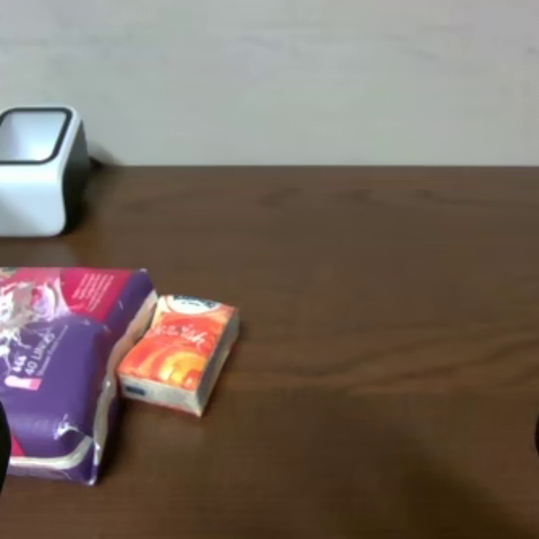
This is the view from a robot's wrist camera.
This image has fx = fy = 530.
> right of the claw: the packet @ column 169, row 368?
no
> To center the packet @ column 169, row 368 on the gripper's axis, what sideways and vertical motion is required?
5.3 cm left, 11.0 cm down
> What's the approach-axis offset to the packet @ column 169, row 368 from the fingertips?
16.2 cm
